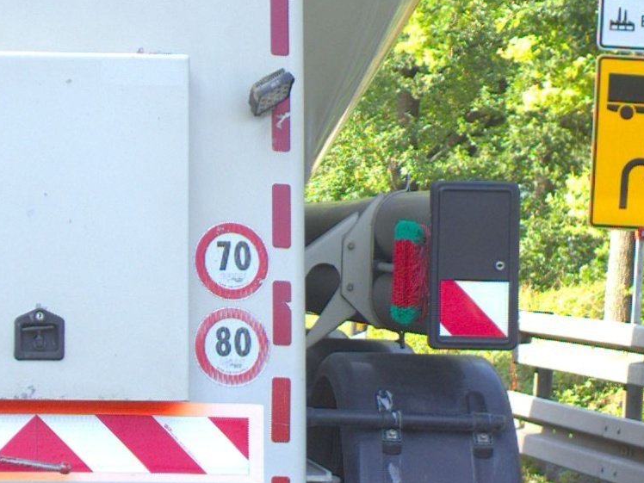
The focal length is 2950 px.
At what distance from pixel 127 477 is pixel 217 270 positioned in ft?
1.85

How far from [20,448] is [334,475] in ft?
5.47

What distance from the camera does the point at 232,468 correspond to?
23.5ft

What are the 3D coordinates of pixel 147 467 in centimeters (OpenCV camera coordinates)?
(-42, 54, 710)

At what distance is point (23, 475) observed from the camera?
23.2ft

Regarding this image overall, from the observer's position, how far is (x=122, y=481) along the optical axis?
7076 millimetres

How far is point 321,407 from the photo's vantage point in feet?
23.8

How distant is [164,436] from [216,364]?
0.76 feet

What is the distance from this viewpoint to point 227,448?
715 cm

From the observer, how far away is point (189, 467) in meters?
7.12

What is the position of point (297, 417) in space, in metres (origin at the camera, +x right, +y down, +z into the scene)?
(-0.06, 0.43, 7.26)

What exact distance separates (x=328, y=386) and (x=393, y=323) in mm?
487

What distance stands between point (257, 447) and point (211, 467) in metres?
0.13

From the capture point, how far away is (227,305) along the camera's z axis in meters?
7.20

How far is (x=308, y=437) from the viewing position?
23.7 ft

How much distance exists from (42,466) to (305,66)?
3.89ft

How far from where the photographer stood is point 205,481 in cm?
712

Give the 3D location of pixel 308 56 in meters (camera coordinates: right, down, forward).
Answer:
(-0.03, -0.46, 7.34)
